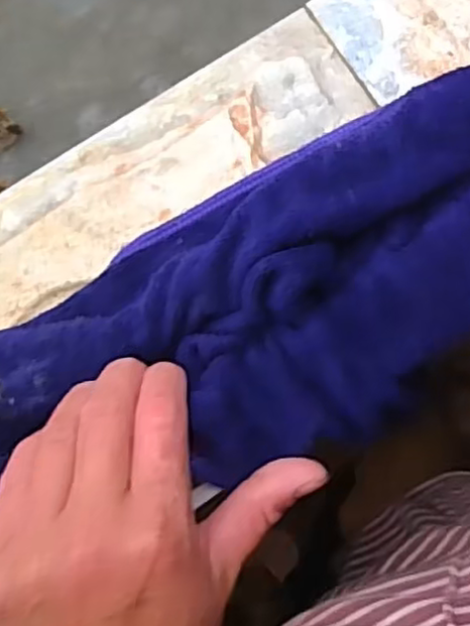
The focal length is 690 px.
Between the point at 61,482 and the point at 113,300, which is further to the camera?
the point at 113,300

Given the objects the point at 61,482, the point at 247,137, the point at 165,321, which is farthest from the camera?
the point at 247,137

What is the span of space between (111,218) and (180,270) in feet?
0.185

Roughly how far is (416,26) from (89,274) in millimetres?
189

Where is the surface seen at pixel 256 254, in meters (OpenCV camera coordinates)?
(0.009, -0.023, 0.268)

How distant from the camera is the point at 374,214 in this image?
0.884 ft

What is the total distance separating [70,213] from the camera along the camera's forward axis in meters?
0.316

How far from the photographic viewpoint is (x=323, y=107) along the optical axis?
0.307 meters

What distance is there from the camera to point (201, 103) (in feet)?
1.022

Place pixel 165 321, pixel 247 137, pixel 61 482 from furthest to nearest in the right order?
pixel 247 137 → pixel 165 321 → pixel 61 482

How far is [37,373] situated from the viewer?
28.8cm

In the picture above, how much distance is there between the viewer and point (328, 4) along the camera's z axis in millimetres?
308

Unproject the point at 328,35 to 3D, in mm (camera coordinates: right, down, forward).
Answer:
(44, -132, 308)

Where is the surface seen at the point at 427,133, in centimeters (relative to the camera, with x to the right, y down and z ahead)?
(7.9, -7.3, 26.8)

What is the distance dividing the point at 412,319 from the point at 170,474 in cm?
10.5

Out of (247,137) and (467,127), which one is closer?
(467,127)

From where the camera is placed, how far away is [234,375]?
0.274m

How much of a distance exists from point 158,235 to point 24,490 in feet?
0.366

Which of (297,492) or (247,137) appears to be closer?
(297,492)

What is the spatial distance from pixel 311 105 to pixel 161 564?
0.192m

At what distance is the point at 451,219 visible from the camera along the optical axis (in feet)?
0.896

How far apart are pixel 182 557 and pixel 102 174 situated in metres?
0.163

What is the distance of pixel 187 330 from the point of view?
280 millimetres
